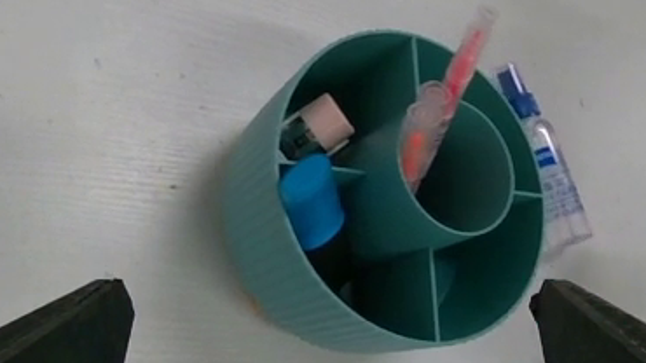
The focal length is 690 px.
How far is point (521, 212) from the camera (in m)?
0.350
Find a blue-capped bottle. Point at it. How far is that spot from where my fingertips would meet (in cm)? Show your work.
Where the fingertips would meet: at (332, 293), depth: about 14.9 cm
Blue-capped bottle: at (566, 219), depth: about 44.9 cm
Ahead = object depth - fingertip depth = 44.9 - 14.9 = 30.0 cm
Right of the fingertips: about 14.2 cm
Down from the fingertips: about -1.6 cm
Total distance = sqrt(ahead^2 + right^2 + down^2) = sqrt(30.0^2 + 14.2^2 + (-1.6)^2) = 33.2 cm
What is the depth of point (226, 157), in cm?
36.8
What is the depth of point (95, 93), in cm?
34.0
